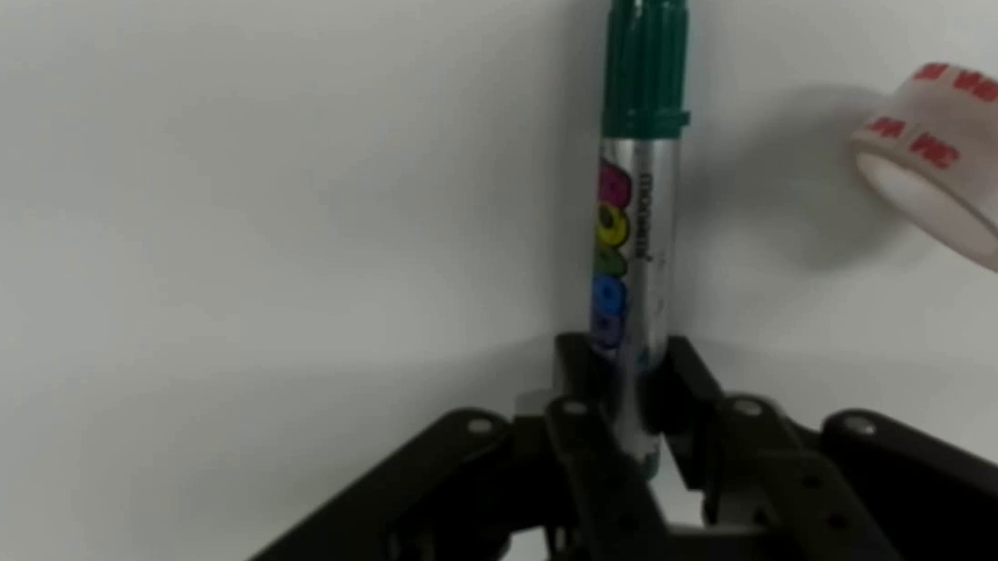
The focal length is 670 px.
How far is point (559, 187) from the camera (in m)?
0.16
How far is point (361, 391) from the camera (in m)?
0.18
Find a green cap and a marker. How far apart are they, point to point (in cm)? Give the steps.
Green cap: at (646, 59), depth: about 13.2 cm
Marker: at (639, 237), depth: about 14.3 cm
Offset across the image: about 3.4 cm
Depth offset = 14.3 - 13.2 = 1.1 cm
Distance = sqrt(offset across the image^2 + depth offset^2) = sqrt(3.4^2 + 1.1^2) = 3.6 cm
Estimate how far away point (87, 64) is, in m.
0.15
